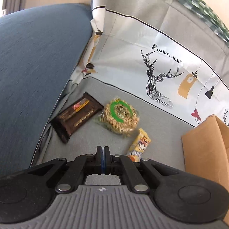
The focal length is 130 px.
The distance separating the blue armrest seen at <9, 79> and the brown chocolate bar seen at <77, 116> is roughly 167 mm.
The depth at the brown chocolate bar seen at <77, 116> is 243 mm.
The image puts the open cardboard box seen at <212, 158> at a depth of 234 mm.
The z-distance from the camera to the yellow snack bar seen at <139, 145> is 255 mm.
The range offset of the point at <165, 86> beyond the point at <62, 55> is 307 mm.
